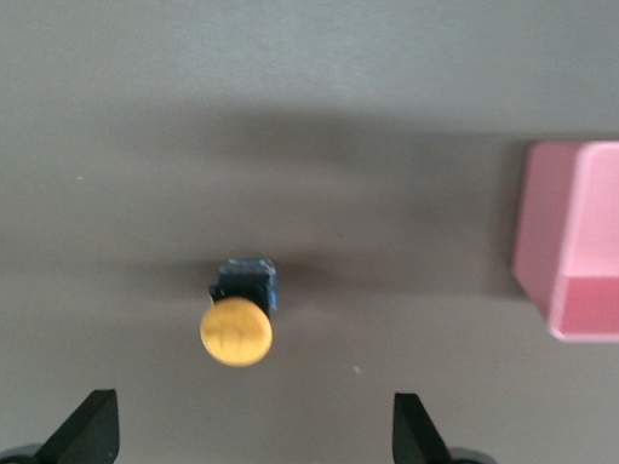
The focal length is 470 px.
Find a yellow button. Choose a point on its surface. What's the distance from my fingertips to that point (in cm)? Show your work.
Where the fingertips would meet: pixel (260, 405), depth ≈ 16.4 cm
Yellow button: pixel (235, 328), depth ≈ 25.3 cm
Ahead = object depth - fingertip depth = 25.3 - 16.4 = 8.9 cm
Right of the fingertips ≈ -1.9 cm
Down from the fingertips ≈ -0.9 cm
Straight-line distance = √(ahead² + right² + down²) = √(8.9² + (-1.9)² + (-0.9)²) = 9.1 cm
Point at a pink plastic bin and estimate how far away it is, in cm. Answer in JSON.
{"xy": [596, 232], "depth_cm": 31.0}
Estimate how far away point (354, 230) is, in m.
0.316
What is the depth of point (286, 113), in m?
0.294
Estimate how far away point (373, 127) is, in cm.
29.6
